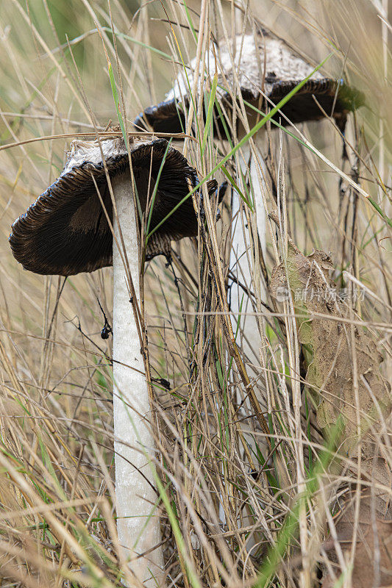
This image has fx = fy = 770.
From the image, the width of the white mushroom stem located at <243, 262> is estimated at 0.020 m.
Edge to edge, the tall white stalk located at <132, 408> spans 0.015 m.
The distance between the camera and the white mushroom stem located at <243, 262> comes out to 0.452 m.
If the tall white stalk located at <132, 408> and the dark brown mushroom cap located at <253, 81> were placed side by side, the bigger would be the tall white stalk.
